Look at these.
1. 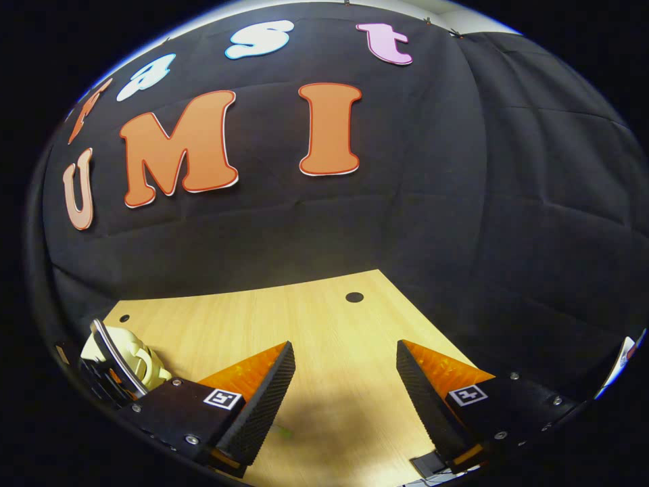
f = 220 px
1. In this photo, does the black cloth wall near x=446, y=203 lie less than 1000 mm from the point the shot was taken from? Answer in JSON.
{"estimate": true}
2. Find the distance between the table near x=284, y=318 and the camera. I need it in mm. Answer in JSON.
{"estimate_mm": 524}
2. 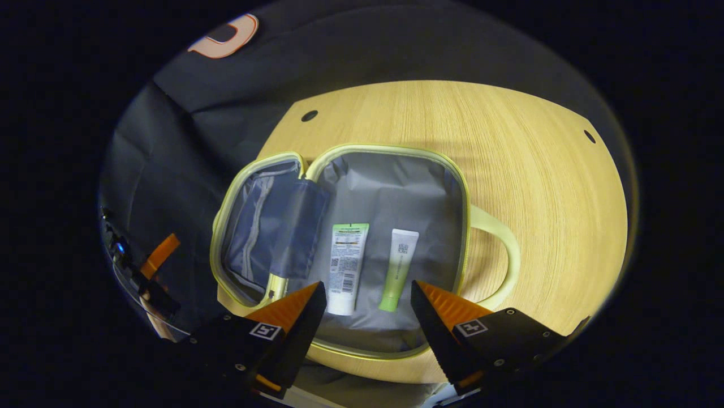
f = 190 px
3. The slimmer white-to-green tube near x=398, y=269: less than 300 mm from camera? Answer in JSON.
{"estimate": true}
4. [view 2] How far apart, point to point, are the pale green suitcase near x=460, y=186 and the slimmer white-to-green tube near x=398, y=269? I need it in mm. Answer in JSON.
{"estimate_mm": 130}
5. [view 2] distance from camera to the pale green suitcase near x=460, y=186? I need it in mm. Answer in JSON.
{"estimate_mm": 176}
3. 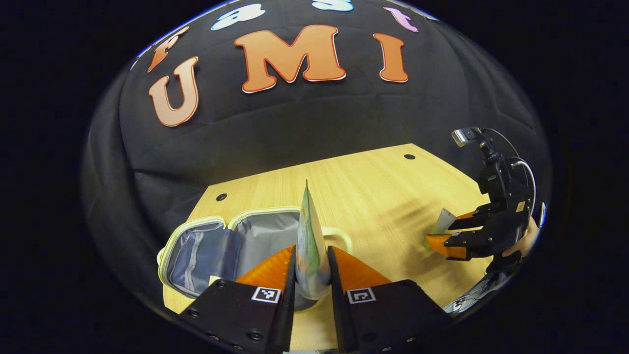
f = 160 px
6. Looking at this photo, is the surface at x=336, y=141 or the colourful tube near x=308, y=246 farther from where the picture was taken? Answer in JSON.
{"estimate": "surface at x=336, y=141"}
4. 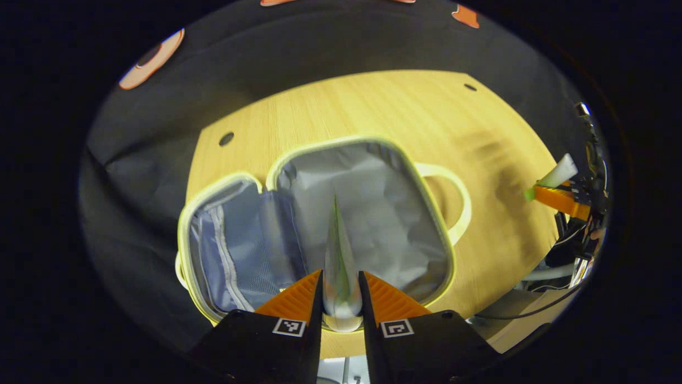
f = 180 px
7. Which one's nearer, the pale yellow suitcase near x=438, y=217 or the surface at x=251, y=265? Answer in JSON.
{"estimate": "pale yellow suitcase near x=438, y=217"}
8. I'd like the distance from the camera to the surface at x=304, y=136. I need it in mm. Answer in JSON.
{"estimate_mm": 389}
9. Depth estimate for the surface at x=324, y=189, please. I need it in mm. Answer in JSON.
{"estimate_mm": 324}
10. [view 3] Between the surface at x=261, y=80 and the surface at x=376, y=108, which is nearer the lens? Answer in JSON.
{"estimate": "surface at x=261, y=80"}
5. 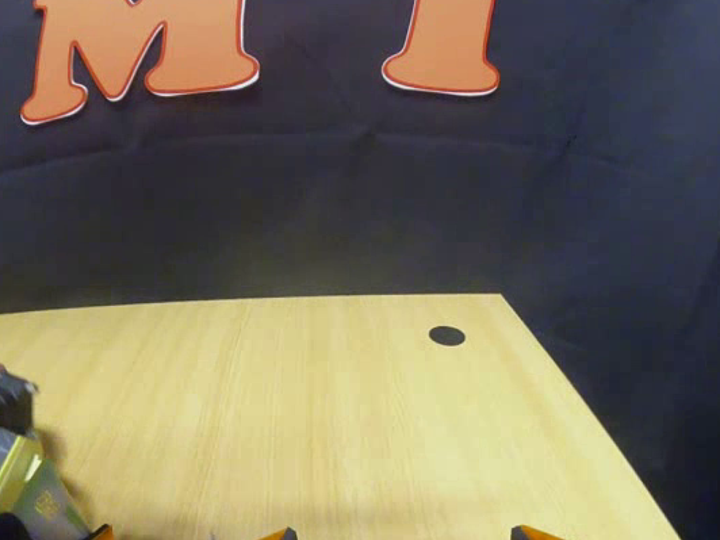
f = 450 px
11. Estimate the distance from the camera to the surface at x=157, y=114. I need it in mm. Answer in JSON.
{"estimate_mm": 523}
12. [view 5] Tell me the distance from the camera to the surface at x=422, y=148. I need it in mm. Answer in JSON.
{"estimate_mm": 598}
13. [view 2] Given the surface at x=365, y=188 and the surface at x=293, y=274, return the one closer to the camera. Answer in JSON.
{"estimate": "surface at x=293, y=274"}
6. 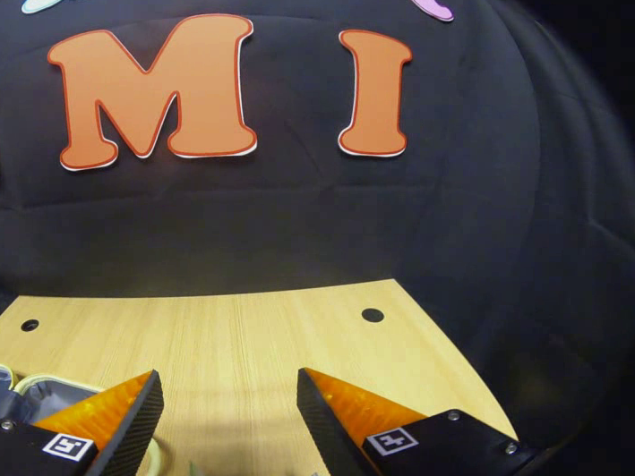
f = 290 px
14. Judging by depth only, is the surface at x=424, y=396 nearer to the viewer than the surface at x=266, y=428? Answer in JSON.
{"estimate": false}
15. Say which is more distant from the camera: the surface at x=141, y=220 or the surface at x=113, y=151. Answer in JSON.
{"estimate": "surface at x=141, y=220"}
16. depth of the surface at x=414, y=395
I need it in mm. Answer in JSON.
{"estimate_mm": 418}
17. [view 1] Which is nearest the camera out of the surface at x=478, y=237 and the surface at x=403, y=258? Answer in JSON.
{"estimate": "surface at x=478, y=237"}
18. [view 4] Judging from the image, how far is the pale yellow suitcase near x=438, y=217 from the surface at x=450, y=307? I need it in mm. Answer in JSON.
{"estimate_mm": 210}
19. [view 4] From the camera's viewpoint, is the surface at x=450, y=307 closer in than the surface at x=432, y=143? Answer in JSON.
{"estimate": true}
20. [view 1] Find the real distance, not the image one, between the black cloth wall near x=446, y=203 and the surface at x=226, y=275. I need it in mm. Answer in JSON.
{"estimate_mm": 732}
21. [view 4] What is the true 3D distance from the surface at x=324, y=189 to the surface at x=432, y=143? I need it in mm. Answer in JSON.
{"estimate_mm": 266}
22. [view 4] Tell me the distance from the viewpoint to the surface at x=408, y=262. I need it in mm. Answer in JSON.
{"estimate_mm": 237}
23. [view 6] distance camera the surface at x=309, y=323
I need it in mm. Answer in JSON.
{"estimate_mm": 586}
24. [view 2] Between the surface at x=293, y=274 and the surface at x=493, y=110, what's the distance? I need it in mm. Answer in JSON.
{"estimate_mm": 512}
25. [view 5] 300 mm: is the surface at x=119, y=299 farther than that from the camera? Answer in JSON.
{"estimate": true}
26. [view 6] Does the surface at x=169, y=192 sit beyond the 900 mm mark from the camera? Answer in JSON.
{"estimate": false}
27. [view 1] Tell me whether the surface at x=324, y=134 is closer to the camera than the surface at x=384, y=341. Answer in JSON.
{"estimate": false}
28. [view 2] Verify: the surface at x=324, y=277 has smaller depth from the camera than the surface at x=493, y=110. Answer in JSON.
{"estimate": true}
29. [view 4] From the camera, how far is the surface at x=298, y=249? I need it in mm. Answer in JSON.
{"estimate_mm": 260}
